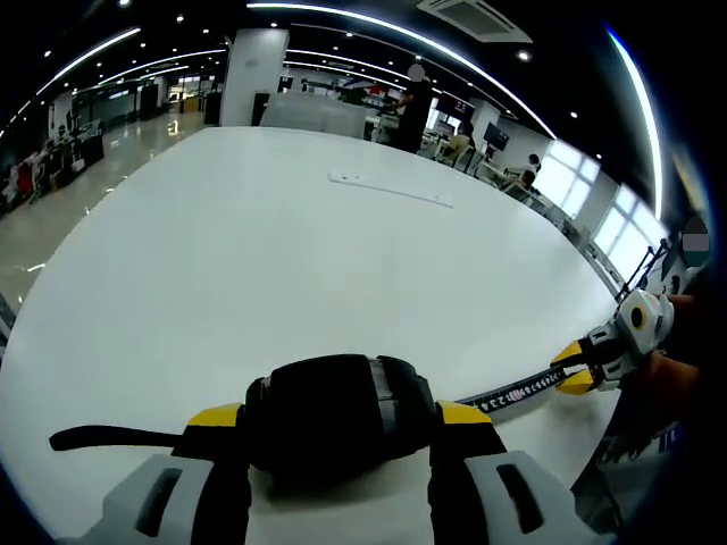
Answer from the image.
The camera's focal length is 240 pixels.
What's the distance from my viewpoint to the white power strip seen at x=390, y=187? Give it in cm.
48.0
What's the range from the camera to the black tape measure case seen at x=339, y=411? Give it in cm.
7.7
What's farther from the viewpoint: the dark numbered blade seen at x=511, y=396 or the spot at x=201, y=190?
spot at x=201, y=190
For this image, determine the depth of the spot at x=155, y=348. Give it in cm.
13.5
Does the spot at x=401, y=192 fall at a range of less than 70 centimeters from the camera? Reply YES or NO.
YES.
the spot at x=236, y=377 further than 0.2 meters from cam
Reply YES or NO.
NO.
